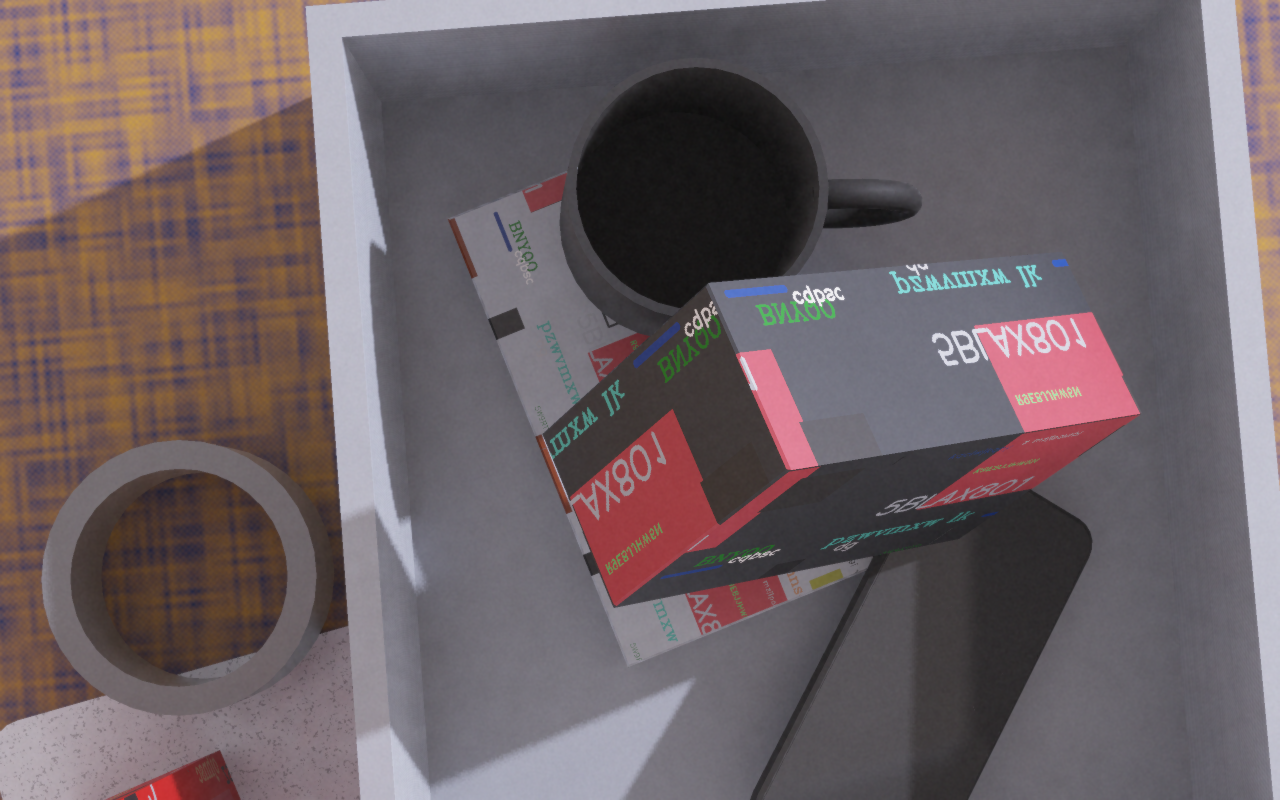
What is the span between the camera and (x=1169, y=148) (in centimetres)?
83.6

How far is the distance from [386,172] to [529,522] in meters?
0.140

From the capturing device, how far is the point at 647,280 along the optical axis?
844 mm

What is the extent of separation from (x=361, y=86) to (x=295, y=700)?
228 mm

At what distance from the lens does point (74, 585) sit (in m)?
0.843

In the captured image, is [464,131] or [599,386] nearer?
[599,386]

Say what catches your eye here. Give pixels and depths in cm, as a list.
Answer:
- box (833, 420): 68.7 cm

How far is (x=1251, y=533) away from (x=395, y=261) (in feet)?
1.067

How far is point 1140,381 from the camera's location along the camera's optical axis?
0.886 m

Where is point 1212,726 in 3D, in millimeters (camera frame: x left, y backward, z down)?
(-200, -838, 114)

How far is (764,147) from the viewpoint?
0.839 metres

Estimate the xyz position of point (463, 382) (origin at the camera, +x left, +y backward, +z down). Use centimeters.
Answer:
(6.5, -88.7, -0.6)

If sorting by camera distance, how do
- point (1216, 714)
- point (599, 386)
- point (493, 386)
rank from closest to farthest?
point (599, 386), point (1216, 714), point (493, 386)

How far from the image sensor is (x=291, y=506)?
2.754ft

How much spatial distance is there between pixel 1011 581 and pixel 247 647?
280mm

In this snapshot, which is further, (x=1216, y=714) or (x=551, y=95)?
(x=551, y=95)

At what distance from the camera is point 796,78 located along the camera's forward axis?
893 mm

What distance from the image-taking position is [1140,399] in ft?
2.907
